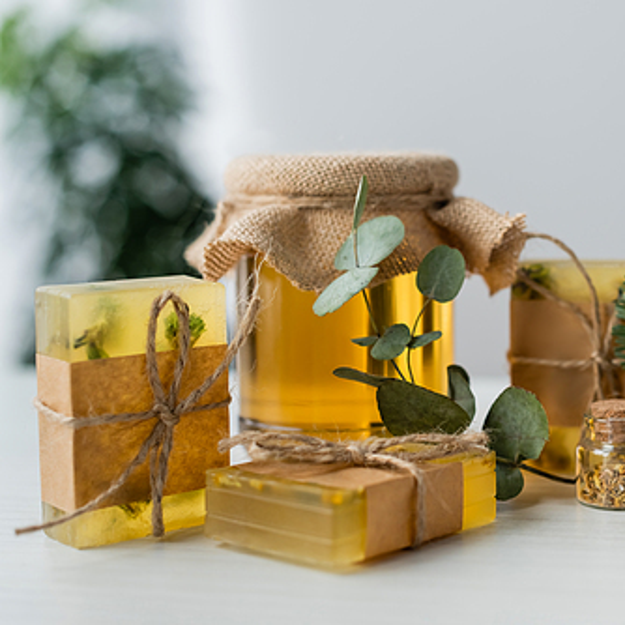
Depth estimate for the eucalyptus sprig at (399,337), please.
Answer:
0.482m
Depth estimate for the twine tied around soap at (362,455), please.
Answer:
0.446m
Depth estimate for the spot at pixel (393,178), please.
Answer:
0.511m
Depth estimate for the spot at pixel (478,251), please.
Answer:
0.516m
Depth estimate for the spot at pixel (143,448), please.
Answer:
0.443m
